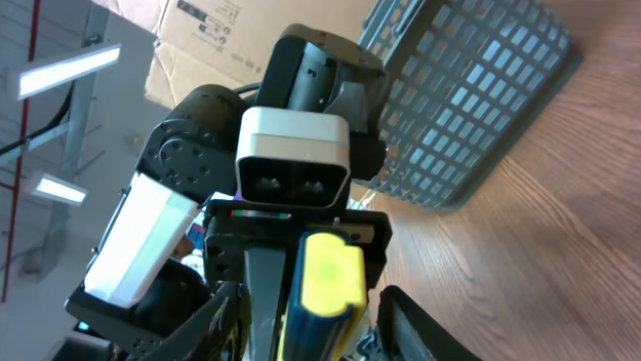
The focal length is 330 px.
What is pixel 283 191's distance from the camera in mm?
138

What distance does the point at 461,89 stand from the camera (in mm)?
485

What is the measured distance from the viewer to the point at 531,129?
528 millimetres

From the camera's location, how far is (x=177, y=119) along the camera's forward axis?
0.692 ft

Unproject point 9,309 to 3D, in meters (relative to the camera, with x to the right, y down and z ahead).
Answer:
(-4.038, 1.673, 4.245)

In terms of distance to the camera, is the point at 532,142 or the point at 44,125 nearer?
the point at 532,142

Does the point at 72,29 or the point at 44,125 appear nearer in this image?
the point at 72,29

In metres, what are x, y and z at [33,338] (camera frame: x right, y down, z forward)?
(-3.712, 2.048, 4.225)

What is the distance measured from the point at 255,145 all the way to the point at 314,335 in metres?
0.069

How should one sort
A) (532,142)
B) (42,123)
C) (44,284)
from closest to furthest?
(532,142)
(42,123)
(44,284)

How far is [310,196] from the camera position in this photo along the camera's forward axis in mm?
142

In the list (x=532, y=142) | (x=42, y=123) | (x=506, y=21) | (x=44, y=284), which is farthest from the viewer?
(x=44, y=284)

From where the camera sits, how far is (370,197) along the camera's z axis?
0.973 m

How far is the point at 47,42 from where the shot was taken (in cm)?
346.1

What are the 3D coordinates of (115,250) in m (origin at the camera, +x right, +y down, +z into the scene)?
(-0.179, 0.061, 0.287)

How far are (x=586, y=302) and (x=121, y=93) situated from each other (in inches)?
185.01

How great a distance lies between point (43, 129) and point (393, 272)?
4.517 metres

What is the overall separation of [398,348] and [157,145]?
20.7cm

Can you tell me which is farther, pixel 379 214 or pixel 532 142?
pixel 532 142

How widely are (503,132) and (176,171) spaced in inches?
19.45

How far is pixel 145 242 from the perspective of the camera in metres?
0.281

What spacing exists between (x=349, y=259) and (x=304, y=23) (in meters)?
0.783

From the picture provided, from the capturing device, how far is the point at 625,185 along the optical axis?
0.370 metres
